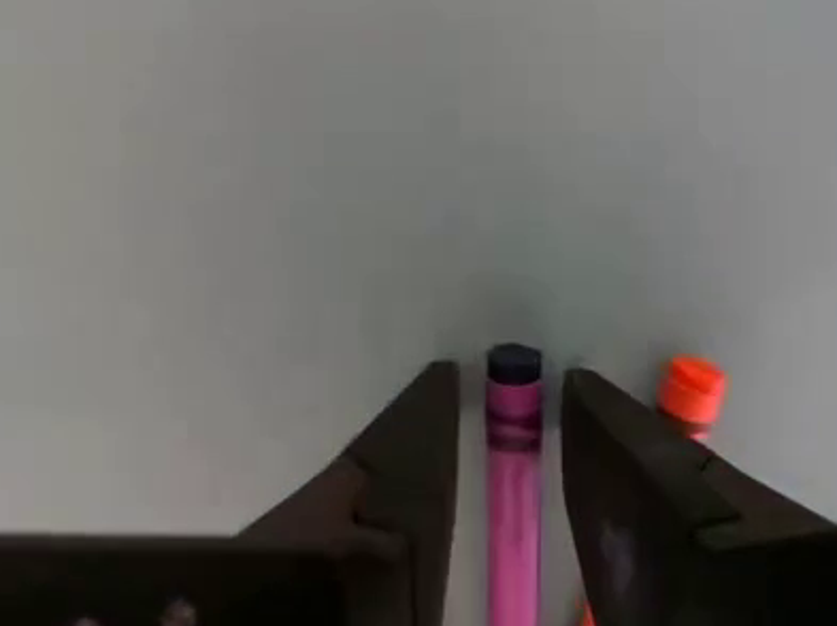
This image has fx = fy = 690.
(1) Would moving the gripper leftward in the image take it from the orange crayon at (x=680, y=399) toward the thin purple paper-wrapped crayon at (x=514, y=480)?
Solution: Yes.
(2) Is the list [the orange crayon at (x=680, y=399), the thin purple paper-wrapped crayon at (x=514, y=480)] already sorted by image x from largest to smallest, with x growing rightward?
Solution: Yes.
